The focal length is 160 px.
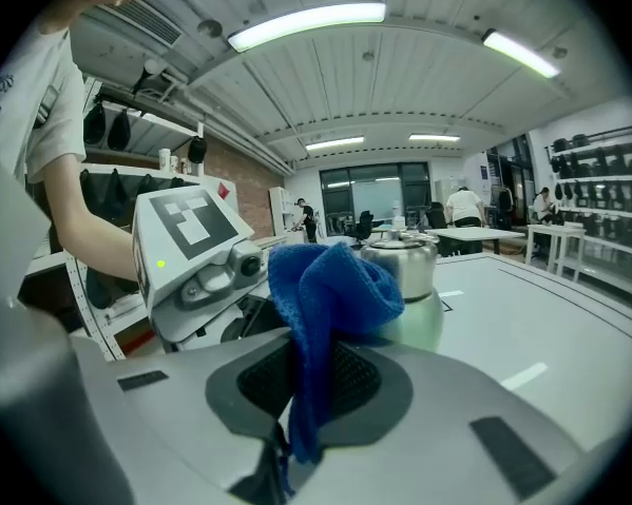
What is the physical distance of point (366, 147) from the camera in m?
3.709

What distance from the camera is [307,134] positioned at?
104.59 inches

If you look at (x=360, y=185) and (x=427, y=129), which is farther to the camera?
(x=360, y=185)

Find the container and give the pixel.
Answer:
[410,278]

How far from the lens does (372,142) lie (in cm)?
343.3

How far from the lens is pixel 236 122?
206.5 cm

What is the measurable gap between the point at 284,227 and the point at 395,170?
350.8cm

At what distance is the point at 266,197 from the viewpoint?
3.546 metres

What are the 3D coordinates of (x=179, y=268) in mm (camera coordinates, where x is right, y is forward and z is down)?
(-75, 72, 9)

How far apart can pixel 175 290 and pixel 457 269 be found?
53.7 centimetres

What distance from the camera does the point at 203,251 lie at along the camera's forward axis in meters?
0.089

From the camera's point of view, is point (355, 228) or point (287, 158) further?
point (355, 228)

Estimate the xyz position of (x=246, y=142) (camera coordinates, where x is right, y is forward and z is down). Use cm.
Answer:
(-121.0, 229.6, -190.6)

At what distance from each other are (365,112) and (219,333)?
11.644 ft

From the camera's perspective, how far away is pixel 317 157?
13.818 ft

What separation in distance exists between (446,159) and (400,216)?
7.698 feet

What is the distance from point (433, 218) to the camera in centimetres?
194.8
